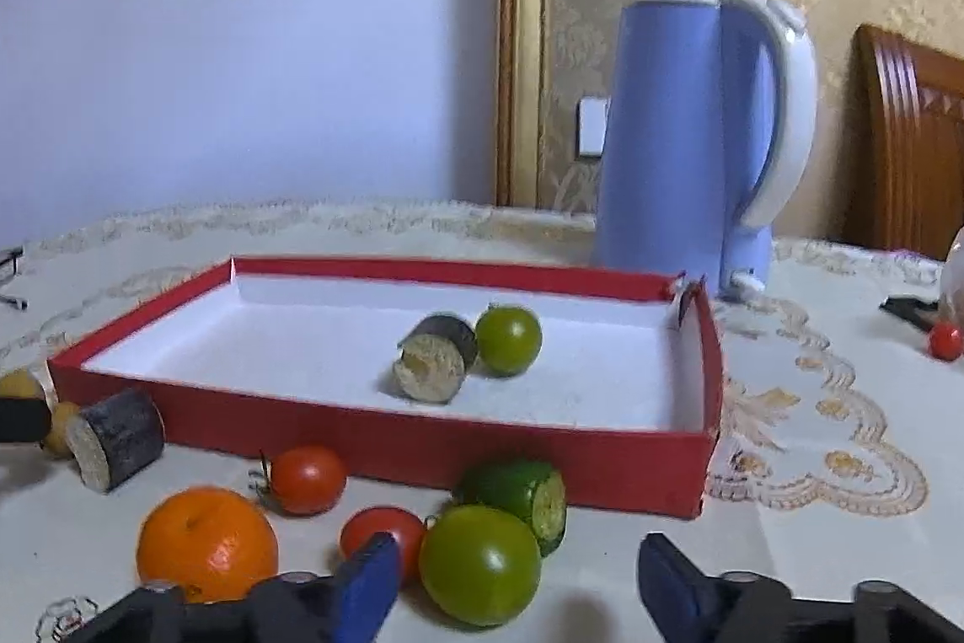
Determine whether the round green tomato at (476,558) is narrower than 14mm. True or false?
false

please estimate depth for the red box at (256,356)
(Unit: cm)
About 34cm.

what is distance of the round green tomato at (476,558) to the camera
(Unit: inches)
Looks like 6in.

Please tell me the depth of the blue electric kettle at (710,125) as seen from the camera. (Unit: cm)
Maybe 41cm.

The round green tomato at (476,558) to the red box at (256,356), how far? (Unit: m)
That's roughly 0.23m.

